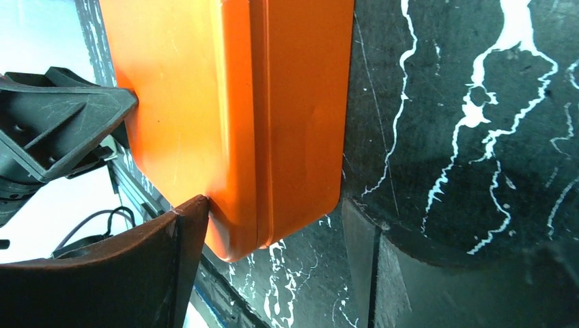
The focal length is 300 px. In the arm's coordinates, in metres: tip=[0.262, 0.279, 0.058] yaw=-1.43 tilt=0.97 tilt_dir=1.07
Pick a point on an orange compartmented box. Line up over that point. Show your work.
Orange compartmented box: pixel (232, 65)
Going straight down, the gripper lands at: (274, 202)
Offset right in the picture ≈ 0.008 m, after correcting for the viewing angle (in raw pixels, the point is left of the landing spot)
Offset up in the picture ≈ 0.065 m
Picture right, in the arm's axes = (cos(yaw), sin(yaw)) = (cos(-1.43), sin(-1.43)) = (0.140, -0.990)
Picture up, in the arm's axes = (-sin(yaw), cos(yaw)) = (0.990, 0.140)
Move = offset right · picture right + offset up · picture up = 0.008 · (0.140, -0.990) + 0.065 · (0.990, 0.140) = (0.065, 0.001) m
Goal = tip + move = (0.262, 0.279) + (0.065, 0.001) = (0.327, 0.280) m
Distance to move = √(0.065² + 0.001²) = 0.065 m
Lined up before moving (within 0.02 m)? 0.065 ≥ 0.02, so no
